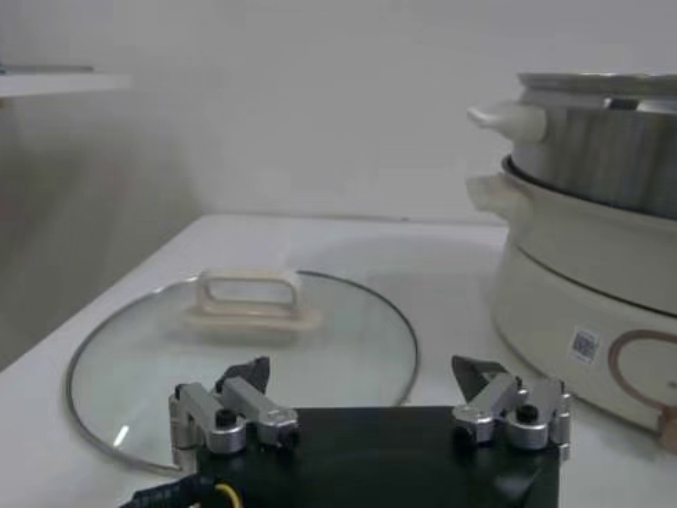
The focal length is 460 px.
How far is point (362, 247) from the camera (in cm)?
60.6
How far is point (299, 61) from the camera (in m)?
0.637
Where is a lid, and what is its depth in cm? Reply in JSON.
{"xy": [231, 316], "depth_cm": 37.8}
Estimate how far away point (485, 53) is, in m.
0.606
